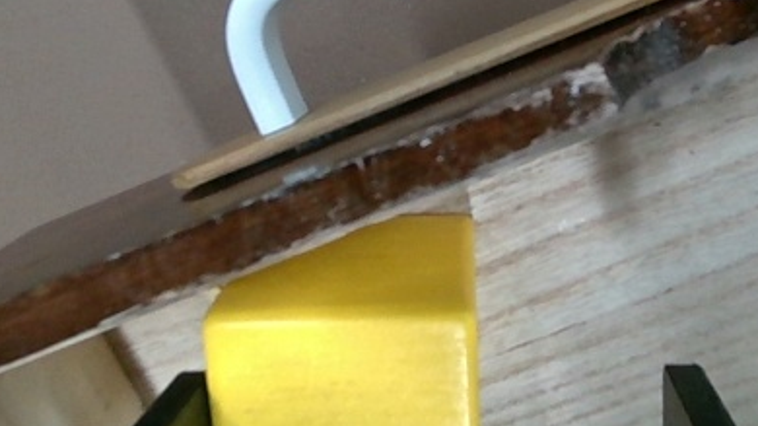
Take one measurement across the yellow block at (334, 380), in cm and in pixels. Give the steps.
Real span ~ 4.7 cm
Edge pixels: (208, 385), (478, 375)
Span in the image = sqrt((478 - 208)**2 + (385 - 375)**2) = 270 px
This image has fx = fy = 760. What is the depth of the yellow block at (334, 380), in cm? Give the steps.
Distance = focal length * real span / span in the image = 760 * 4.7 / 270 = 13.2 cm
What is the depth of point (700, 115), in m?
0.183
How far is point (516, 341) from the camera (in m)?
0.196
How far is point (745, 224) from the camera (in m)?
0.191
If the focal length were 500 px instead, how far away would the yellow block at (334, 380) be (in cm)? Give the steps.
Distance = focal length * real span / span in the image = 500 * 4.7 / 270 = 8.7 cm
